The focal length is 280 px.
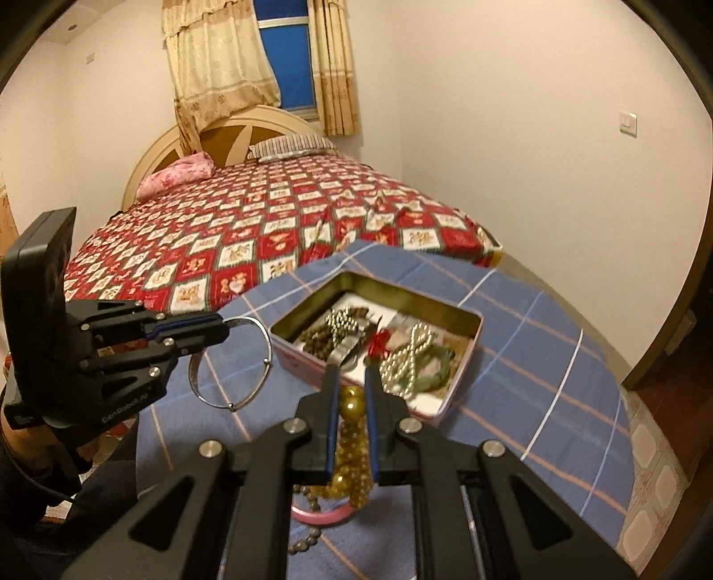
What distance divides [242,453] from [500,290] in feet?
1.348

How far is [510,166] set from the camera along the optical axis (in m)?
1.151

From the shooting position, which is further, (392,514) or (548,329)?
(548,329)

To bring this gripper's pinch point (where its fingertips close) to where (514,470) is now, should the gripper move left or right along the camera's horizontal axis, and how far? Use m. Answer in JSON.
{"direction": "right", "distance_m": 0.044}

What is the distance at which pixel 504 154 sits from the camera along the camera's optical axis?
115.0 centimetres

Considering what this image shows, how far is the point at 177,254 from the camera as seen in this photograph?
0.562 m

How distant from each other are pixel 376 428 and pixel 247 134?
7.617 ft

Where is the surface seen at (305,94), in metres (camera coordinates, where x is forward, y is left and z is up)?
(1.763, 0.350, 1.746)

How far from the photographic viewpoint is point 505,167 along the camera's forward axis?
118.5cm

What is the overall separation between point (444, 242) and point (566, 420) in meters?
0.415

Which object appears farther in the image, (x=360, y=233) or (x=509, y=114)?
(x=509, y=114)

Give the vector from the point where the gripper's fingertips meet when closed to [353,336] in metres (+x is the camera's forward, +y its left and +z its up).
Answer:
(0.175, -0.005, 0.001)

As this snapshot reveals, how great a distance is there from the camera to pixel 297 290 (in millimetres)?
406

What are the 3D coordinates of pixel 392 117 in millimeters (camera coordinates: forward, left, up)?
(2012, -403, 1677)

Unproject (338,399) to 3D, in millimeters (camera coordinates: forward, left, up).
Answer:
(97, 4, -35)

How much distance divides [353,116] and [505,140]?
130.9cm

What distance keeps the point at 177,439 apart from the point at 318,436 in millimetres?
235

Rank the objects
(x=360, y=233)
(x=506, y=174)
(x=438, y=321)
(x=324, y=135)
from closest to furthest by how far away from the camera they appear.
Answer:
1. (x=438, y=321)
2. (x=360, y=233)
3. (x=506, y=174)
4. (x=324, y=135)

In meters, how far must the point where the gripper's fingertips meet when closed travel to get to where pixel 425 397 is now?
0.157

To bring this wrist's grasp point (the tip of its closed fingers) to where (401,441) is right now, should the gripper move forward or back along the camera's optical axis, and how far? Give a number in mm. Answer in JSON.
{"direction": "back", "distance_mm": 55}

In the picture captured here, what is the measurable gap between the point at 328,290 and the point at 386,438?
29.2 cm

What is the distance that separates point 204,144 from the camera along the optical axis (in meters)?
1.670

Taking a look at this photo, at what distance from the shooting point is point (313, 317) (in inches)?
13.73

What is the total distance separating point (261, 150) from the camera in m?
1.691

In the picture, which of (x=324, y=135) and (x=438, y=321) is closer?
(x=438, y=321)

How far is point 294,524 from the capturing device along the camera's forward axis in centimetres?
16.4

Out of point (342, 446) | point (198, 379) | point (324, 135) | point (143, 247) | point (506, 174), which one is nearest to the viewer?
point (342, 446)
